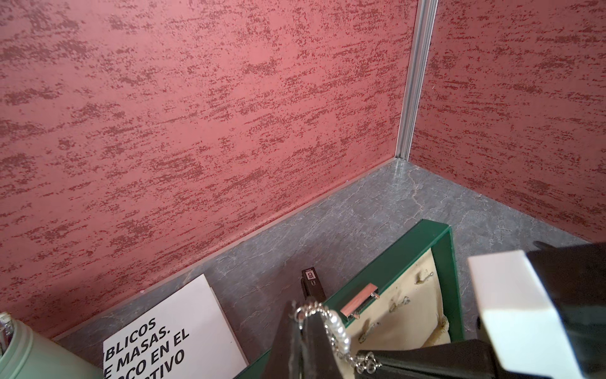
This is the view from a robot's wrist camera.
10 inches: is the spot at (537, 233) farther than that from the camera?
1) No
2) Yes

2) Yes

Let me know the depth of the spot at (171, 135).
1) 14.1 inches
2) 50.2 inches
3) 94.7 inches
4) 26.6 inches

1) 14.1 inches

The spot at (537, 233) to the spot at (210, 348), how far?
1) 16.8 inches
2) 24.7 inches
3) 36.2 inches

2) 24.7 inches

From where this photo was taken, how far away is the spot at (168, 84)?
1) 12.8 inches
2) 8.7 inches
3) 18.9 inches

1) 12.8 inches

